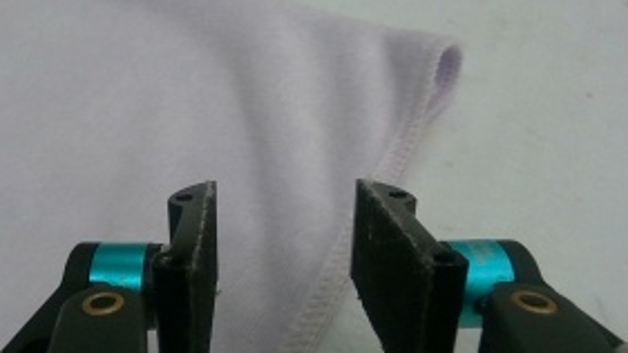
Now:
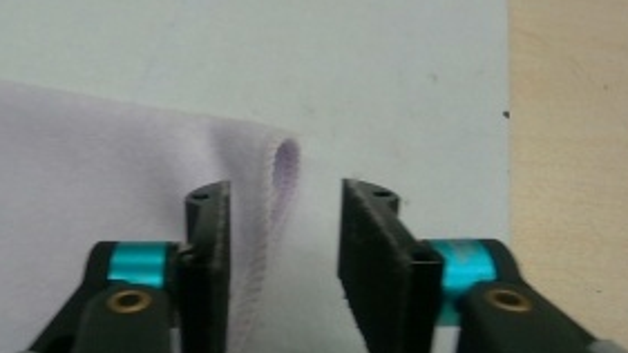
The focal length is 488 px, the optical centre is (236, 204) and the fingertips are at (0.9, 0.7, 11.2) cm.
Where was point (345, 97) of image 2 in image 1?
[536, 15]
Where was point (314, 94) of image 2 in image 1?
[505, 12]
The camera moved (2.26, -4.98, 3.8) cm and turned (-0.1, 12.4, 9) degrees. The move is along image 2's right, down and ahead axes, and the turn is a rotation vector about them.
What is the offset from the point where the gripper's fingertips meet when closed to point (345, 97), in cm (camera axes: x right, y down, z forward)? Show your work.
Same point in image 1: (536, 15)
Lens distortion: small
Without the rotation = (536, 15) rotated by (0.1, -12.4, -9) degrees = (377, -1)
Disparity in y = -1 − 97 = -98 px
Pixels from centre = -1 − 204 = -205 px
Depth = (focal length × move down − pixels from centre × move ahead) ÷ disparity = (488 × (-4.98) − (-205) × 3.8) ÷ (-98) = (-2430.24 − (-779)) ÷ (-98) = -1651.24 ÷ (-98) = 16.8 cm
Right of the camera = (x − centre x) × depth ÷ focal length = (345 − 236) × 16.8 ÷ 488 = 3.8 cm
Down from the camera = (y − centre y) × depth ÷ focal length = (97 − 204) × 16.8 ÷ 488 = -3.7 cm
From the fingertips = (right, down, depth) − fingertips = (3.8, -3.7, 16.8) − (0.9, 0.7, 11.2) = (2.9, -4.4, 5.6) cm
Would closing now pinch that exact spot? no
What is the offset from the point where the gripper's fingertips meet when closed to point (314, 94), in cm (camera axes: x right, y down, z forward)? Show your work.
Same point in image 1: (505, 12)
Lens distortion: small
Without the rotation = (505, 12) rotated by (0.1, -12.4, -9) degrees = (351, -2)
Disparity in y = -2 − 94 = -96 px
Pixels from centre = -2 − 204 = -206 px
Depth = (focal length × move down − pixels from centre × move ahead) ÷ disparity = (488 × (-4.98) − (-206) × 3.8) ÷ (-96) = (-2430.24 − (-782.8)) ÷ (-96) = -1647.44 ÷ (-96) = 17.2 cm
Right of the camera = (x − centre x) × depth ÷ focal length = (314 − 236) × 17.2 ÷ 488 = 2.7 cm
Down from the camera = (y − centre y) × depth ÷ focal length = (94 − 204) × 17.2 ÷ 488 = -3.9 cm
From the fingertips = (right, down, depth) − fingertips = (2.7, -3.9, 17.2) − (0.9, 0.7, 11.2) = (1.8, -4.6, 6.0) cm
Would closing now pinch that exact spot? no
